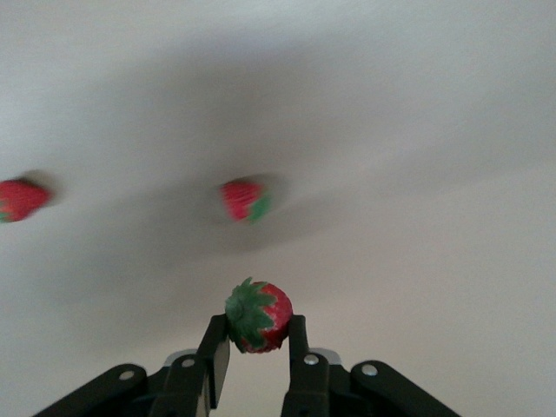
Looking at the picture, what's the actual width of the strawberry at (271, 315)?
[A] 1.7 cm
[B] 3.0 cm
B
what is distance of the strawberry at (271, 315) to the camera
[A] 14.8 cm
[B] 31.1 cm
A
